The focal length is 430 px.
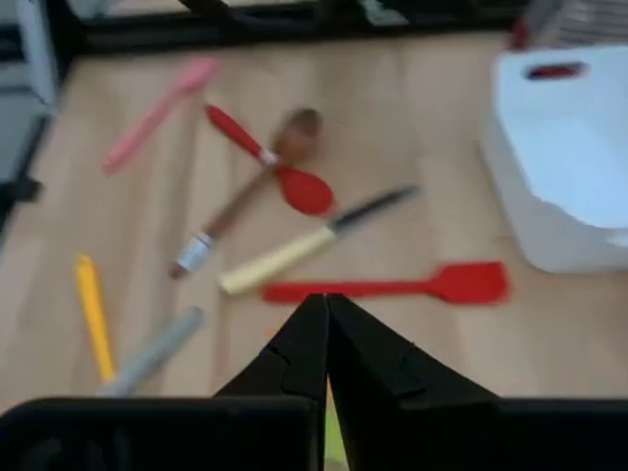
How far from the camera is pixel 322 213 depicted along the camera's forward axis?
40.5cm

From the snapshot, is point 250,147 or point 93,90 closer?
point 250,147

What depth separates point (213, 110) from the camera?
1.557 feet

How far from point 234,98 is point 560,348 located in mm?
409

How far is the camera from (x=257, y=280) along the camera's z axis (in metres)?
0.36

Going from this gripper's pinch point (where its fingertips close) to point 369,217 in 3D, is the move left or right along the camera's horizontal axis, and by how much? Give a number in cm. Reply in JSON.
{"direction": "right", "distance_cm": 4.9}

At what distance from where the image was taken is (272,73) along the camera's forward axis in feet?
1.71

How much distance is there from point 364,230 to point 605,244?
181 millimetres

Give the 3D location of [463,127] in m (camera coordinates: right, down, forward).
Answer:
(0.158, -0.115, 0.466)

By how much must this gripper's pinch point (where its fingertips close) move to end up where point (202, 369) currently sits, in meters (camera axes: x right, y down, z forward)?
(-0.090, 0.086, 0.216)

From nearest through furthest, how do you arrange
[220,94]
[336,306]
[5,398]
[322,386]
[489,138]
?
1. [322,386]
2. [336,306]
3. [5,398]
4. [489,138]
5. [220,94]

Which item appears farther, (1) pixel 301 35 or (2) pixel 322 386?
(1) pixel 301 35

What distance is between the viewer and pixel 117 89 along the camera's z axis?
513 millimetres

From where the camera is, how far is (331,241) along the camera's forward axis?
0.39 m

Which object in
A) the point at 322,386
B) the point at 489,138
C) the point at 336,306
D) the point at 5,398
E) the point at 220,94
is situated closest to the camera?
the point at 322,386

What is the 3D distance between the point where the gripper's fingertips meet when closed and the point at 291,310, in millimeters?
247

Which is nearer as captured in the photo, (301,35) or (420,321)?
(420,321)

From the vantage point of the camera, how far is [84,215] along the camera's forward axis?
16.08 inches

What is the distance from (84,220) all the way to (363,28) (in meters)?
0.41

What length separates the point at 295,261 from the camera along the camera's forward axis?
1.238 ft

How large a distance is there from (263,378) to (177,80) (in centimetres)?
52.8

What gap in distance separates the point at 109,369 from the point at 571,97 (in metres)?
0.49

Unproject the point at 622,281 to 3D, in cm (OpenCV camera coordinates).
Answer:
(25.0, 3.8, 36.3)

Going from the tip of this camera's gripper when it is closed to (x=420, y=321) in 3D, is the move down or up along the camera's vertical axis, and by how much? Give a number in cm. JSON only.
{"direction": "down", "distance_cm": 5.0}

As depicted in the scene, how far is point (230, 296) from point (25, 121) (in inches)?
14.74

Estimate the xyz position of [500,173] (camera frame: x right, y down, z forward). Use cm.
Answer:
(17.1, -5.7, 40.5)

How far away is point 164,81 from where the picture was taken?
20.41 inches
